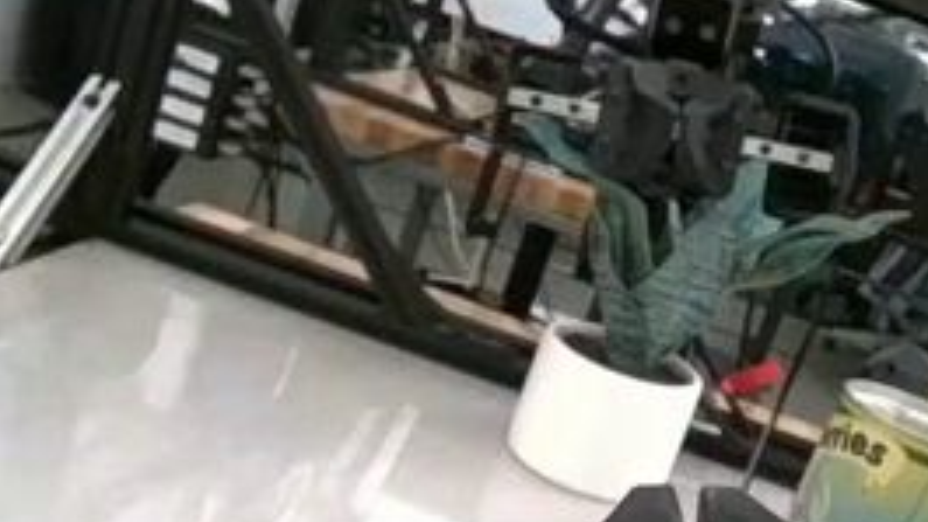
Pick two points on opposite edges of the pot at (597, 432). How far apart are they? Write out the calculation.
Real size ≈ 9.4 cm
Edges: (527, 385), (680, 446)
Size in pixels = sqrt((680 - 527)^2 + (446 - 385)^2) = 165 px
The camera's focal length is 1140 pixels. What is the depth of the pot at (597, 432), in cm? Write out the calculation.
Distance = focal length * real size / size in pixels = 1140 * 9.4 / 165 = 64.9 cm
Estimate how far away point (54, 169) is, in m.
0.737
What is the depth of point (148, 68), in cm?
81.0
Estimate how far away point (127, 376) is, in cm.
59.6
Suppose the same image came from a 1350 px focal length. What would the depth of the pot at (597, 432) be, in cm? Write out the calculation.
Distance = focal length * real size / size in pixels = 1350 * 9.4 / 165 = 76.9 cm
